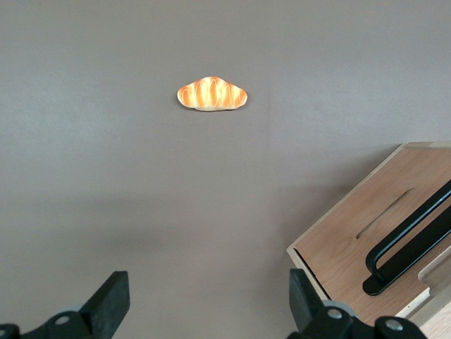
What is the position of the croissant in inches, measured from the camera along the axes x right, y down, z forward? (-1.3, -5.9, 20.3)
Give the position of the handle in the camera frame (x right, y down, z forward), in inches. (7.1, 4.7, 12.3)
